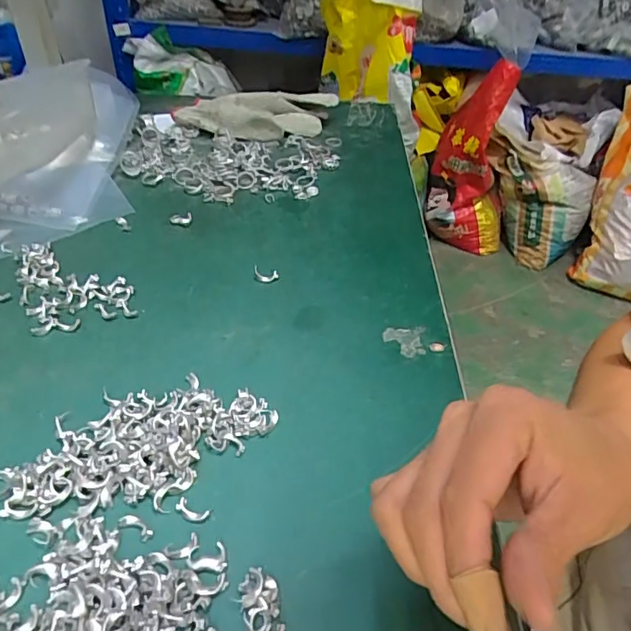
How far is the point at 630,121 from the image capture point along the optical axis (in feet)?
5.381

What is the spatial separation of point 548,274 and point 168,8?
1.457 meters

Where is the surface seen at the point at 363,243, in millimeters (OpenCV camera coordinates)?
(45, -68, 478)

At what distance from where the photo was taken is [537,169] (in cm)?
167.8

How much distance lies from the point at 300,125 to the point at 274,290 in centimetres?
29.7

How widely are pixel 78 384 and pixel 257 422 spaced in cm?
12.5

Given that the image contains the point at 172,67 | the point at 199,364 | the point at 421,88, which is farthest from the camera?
the point at 421,88

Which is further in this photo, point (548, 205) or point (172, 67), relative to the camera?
point (548, 205)

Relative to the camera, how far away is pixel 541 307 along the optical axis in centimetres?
162.3

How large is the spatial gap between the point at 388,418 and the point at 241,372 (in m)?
0.105

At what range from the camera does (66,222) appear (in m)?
0.467

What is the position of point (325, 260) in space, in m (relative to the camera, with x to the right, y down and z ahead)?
(0.009, -0.049, 0.457)

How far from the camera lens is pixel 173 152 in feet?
1.878

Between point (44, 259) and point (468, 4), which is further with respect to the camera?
point (468, 4)

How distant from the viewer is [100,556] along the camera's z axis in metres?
0.257

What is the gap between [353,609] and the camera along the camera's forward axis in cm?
25.2

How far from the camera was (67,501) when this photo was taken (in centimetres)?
27.7

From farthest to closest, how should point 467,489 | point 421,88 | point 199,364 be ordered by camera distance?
point 421,88
point 199,364
point 467,489

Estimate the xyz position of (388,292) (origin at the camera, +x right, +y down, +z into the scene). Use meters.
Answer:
(0.061, -0.019, 0.425)

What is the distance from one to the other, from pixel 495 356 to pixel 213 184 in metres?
1.121

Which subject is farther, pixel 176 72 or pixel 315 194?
pixel 176 72

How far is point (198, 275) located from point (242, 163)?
6.98 inches

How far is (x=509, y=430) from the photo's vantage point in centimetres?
17.1
